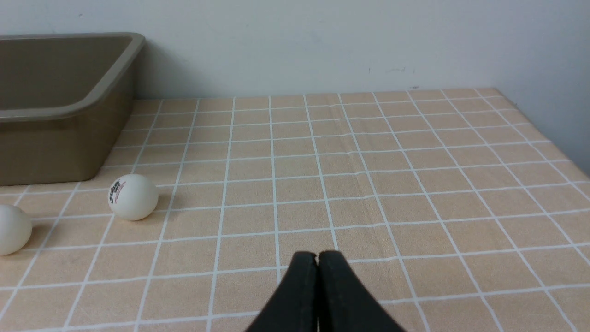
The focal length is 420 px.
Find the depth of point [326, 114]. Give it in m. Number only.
0.534

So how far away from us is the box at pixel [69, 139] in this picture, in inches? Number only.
14.7

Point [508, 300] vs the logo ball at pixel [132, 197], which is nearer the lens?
point [508, 300]

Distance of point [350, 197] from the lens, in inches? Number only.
15.4

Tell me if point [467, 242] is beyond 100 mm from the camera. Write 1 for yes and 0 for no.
1

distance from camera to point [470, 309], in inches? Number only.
11.3

